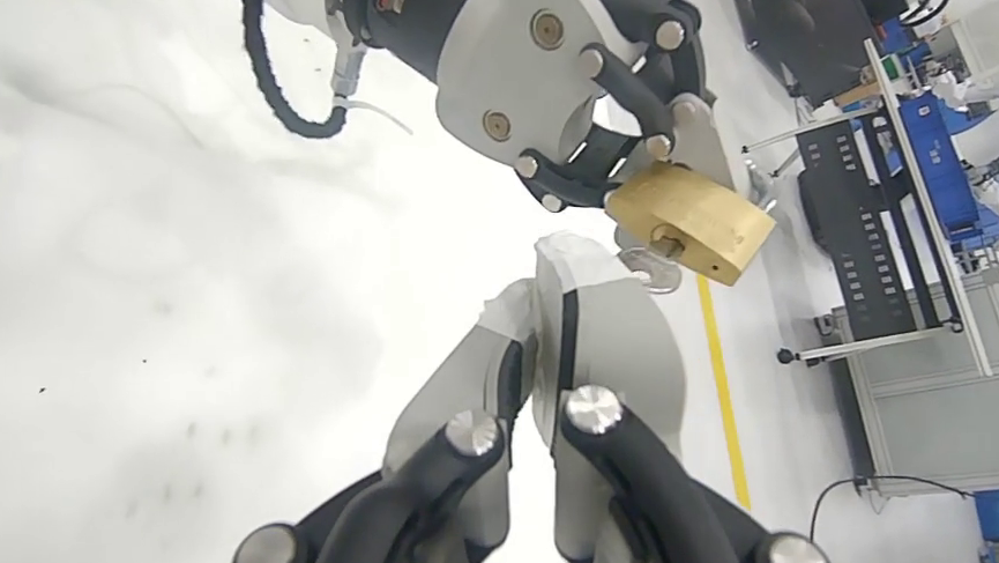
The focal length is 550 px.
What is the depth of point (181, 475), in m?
0.26
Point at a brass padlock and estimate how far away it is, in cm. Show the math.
Location: (683, 215)
Opposite edges: (625, 183), (754, 255)
Span in pixels = sqrt((754 - 625)^2 + (255 - 183)^2) = 148 px
Actual span: about 4.8 cm
Depth = focal length * actual span / span in pixels = 550 * 4.8 / 148 = 17.8 cm
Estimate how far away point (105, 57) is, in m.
0.29
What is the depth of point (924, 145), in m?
2.21
